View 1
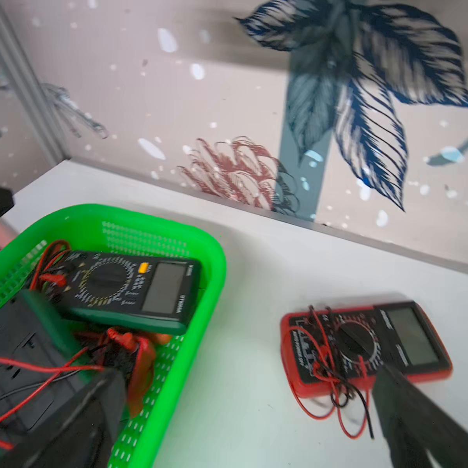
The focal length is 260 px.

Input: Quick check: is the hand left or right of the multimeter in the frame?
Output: left
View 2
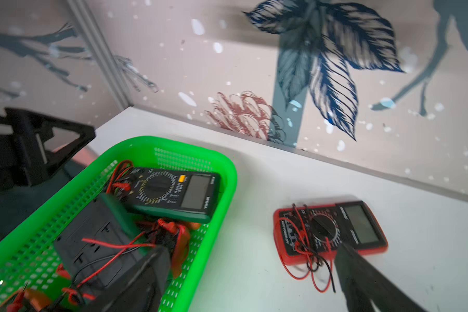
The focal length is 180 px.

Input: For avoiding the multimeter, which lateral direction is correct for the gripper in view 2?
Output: left
